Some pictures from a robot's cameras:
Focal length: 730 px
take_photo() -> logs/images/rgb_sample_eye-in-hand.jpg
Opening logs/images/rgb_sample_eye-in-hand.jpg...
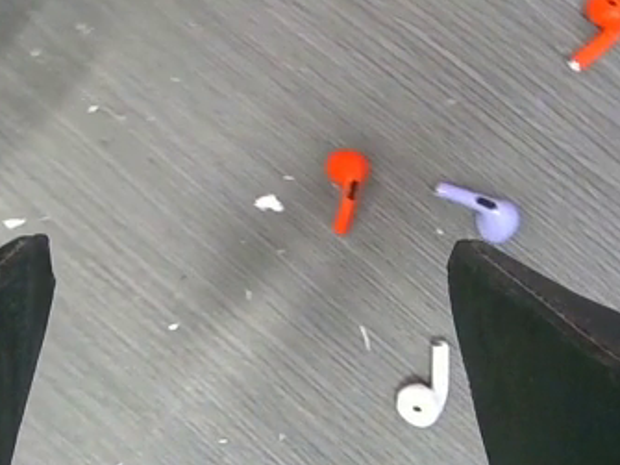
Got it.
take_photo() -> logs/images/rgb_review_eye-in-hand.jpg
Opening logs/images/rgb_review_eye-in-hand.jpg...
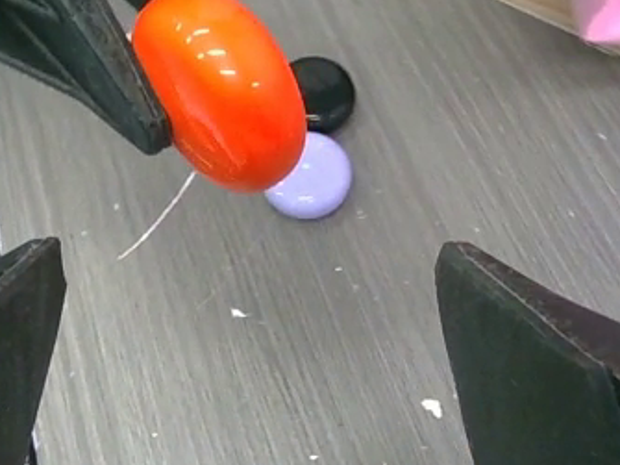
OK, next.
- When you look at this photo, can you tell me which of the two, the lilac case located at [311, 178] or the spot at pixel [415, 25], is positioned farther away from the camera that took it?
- I think the spot at pixel [415, 25].
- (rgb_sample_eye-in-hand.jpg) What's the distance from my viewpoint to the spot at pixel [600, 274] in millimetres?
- Its depth is about 288mm.
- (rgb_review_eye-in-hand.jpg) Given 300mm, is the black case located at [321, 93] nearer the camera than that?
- no
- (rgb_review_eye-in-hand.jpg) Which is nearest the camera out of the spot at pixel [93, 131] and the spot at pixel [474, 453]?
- The spot at pixel [474, 453] is closer to the camera.
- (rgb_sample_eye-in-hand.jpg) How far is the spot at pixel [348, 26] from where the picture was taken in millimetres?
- Somewhere near 287mm.
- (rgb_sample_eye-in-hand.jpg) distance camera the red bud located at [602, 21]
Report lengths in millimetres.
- Somewhere near 276mm.
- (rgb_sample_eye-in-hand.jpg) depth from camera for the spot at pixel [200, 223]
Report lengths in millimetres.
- The spot at pixel [200, 223] sits about 292mm away.
